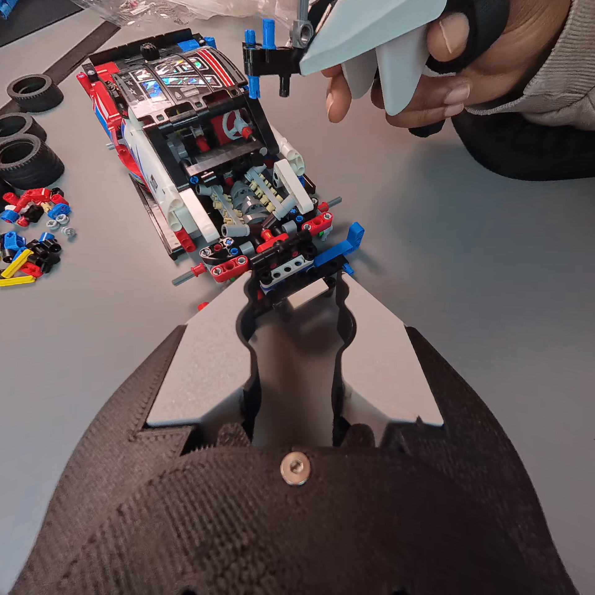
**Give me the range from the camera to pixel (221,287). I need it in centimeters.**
Around 17.7 centimeters.

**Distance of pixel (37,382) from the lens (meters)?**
About 0.150 meters from the camera.

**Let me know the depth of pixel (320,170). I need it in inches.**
8.8 inches or so.

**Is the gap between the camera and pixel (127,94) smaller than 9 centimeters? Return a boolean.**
false

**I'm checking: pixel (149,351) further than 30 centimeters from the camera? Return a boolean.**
false

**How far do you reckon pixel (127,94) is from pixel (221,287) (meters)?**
Around 0.128 meters, point to point.

